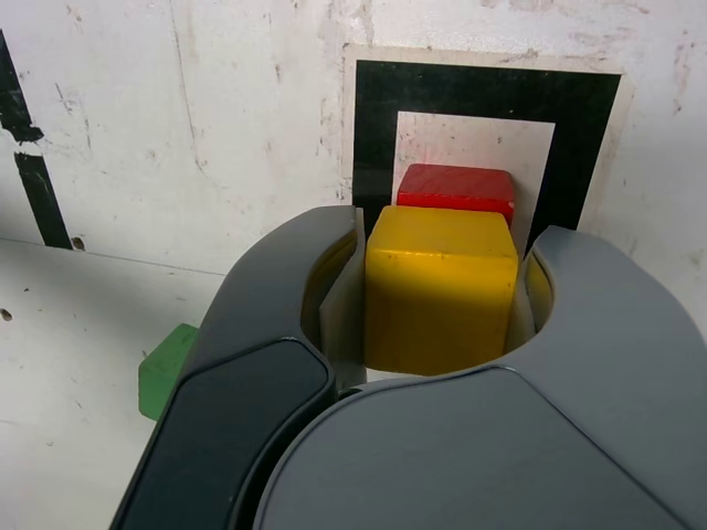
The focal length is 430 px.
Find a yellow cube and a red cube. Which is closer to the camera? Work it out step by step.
Yellow cube: pixel (440, 265), depth ≈ 10.5 cm
Red cube: pixel (431, 187), depth ≈ 15.5 cm
Comparison: 10.5 < 15.5
Answer: yellow cube
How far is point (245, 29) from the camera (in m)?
0.175
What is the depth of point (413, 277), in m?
0.107
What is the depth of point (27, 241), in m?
0.259
